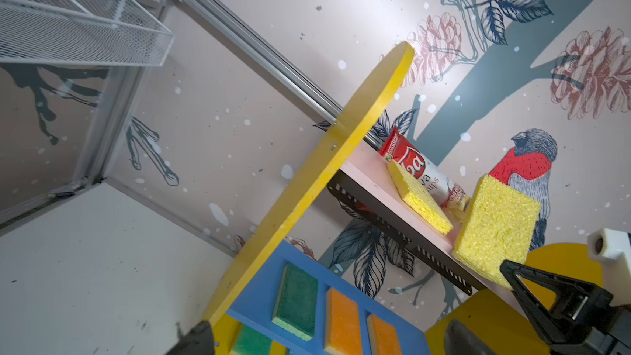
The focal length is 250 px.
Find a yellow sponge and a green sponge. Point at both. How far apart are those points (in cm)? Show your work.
Yellow sponge: at (502, 212), depth ≈ 31.3 cm
Green sponge: at (293, 314), depth ≈ 39.9 cm
Difference in the image plane ≈ 31.8 cm
Depth difference = 39.9 − 31.3 = 8.6 cm
Total distance = √(difference in the image plane² + depth difference²) = √(31.8² + 8.6²) = 32.9 cm
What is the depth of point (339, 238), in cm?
66.6
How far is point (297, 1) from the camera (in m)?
0.457
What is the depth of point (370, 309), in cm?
57.5
